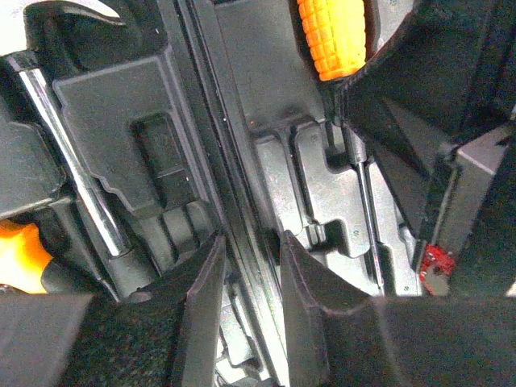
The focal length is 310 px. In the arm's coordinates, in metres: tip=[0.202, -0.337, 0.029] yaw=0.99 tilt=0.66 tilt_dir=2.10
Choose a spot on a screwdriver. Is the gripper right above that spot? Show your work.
Screwdriver: pixel (334, 23)
Spot straight below the gripper: (252, 237)
Offset right in the image ≈ 0.033 m
Offset up in the image ≈ 0.092 m
Image right, in the arm's axes = (cos(yaw), sin(yaw)) = (cos(0.99), sin(0.99)) = (0.549, 0.836)
Image up, in the arm's axes = (-sin(yaw), cos(yaw)) = (-0.836, 0.549)
Move = offset right * image right + offset up * image up = 0.033 * (0.549, 0.836) + 0.092 * (-0.836, 0.549) = (-0.059, 0.078) m
Goal = tip + move = (0.202, -0.337) + (-0.059, 0.078) = (0.143, -0.259) m
Length of the move = sqrt((-0.059)^2 + 0.078^2) = 0.098 m
Lined up (within 0.02 m)? 0.098 >= 0.02, so no
